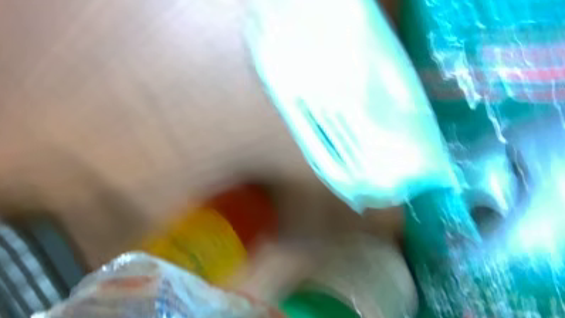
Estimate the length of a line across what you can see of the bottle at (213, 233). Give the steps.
Physical span ≈ 4.8 cm
Opposite edges: (196, 208), (239, 268)
Span in the image = √((239 - 196)² + (268 - 208)²) = 74 px
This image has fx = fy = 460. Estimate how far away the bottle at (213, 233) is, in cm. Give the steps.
Distance = focal length · physical span / span in the image = 460 · 4.8 / 74 = 29.8 cm
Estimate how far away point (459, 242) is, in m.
0.250
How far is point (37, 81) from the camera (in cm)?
43.3
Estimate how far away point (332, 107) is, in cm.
23.9
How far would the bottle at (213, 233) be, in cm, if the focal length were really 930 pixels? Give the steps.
Distance = focal length · physical span / span in the image = 930 · 4.8 / 74 = 60.3 cm
